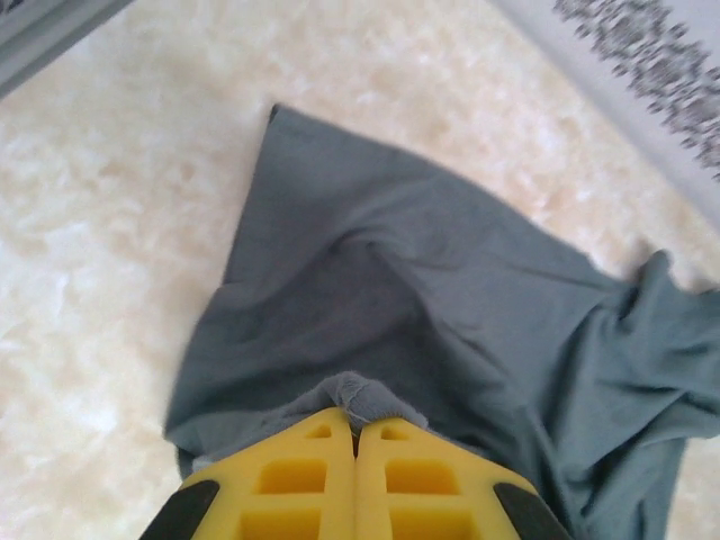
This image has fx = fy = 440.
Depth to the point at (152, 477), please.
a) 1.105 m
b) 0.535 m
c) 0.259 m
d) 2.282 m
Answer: c) 0.259 m
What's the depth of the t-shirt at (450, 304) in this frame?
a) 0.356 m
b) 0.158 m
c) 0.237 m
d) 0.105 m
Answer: a) 0.356 m
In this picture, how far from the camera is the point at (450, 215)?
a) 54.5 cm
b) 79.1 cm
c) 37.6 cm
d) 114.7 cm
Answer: c) 37.6 cm
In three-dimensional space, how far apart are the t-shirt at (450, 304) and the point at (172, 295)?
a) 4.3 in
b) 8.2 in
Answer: b) 8.2 in
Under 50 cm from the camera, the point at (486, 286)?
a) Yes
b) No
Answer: a) Yes
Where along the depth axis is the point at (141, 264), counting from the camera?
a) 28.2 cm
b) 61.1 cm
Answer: a) 28.2 cm
